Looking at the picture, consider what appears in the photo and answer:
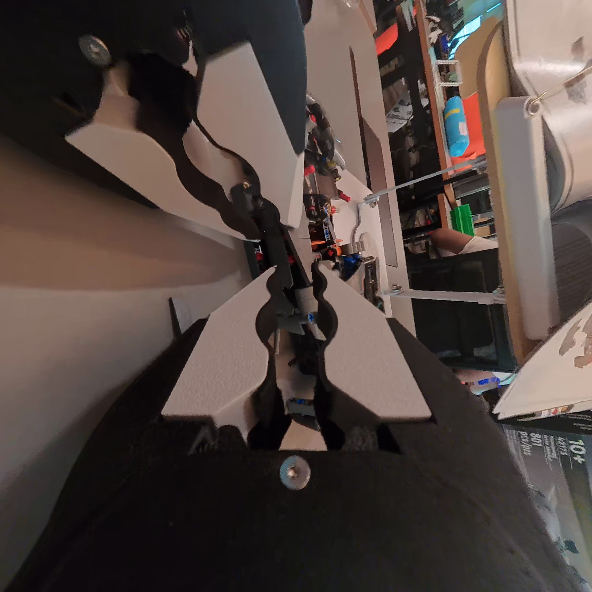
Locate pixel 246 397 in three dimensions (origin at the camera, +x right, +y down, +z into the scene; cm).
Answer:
(-1.3, 2.6, 6.7)

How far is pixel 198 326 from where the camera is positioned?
0.294ft

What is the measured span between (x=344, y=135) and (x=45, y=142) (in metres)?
0.364

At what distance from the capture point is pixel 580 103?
0.203m

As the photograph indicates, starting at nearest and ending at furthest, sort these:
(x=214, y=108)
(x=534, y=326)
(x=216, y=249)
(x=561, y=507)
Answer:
(x=214, y=108), (x=216, y=249), (x=534, y=326), (x=561, y=507)

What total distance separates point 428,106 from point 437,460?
217.3 centimetres

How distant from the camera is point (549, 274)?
0.222 meters

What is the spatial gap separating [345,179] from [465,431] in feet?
1.099

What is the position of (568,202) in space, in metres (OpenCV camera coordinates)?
(0.221, -0.077, 0.210)

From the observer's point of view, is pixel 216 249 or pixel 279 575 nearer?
pixel 279 575

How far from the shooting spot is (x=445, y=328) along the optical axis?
3.471 feet

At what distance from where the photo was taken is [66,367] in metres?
0.102

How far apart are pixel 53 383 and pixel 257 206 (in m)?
0.127

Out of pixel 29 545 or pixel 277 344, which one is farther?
pixel 277 344

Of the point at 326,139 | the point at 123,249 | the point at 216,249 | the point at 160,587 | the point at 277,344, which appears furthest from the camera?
the point at 326,139

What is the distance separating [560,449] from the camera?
13.61 inches

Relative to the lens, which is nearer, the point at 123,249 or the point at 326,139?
the point at 123,249

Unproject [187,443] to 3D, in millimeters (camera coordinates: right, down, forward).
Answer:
(-24, 32, 58)

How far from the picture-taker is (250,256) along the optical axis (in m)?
0.185

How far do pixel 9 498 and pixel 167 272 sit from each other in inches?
3.87

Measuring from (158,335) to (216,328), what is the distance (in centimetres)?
6.0

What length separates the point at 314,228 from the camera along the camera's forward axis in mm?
194

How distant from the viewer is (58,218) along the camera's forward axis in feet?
0.346
